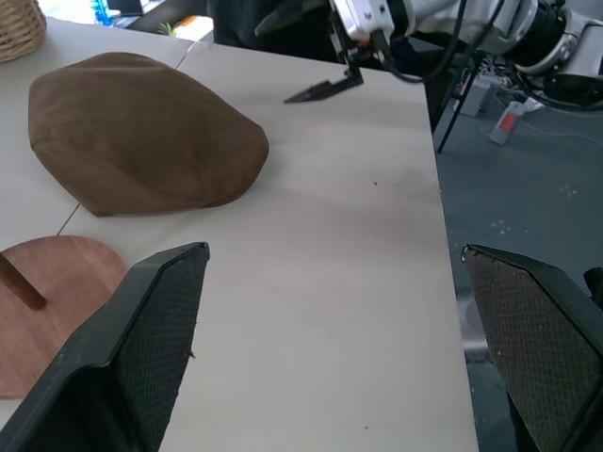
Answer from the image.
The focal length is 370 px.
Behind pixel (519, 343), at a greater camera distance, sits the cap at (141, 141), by 10.7 inches.
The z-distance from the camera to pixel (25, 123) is 17.2 inches.
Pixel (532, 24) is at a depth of 13.8 inches.
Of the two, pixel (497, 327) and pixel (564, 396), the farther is pixel (497, 327).
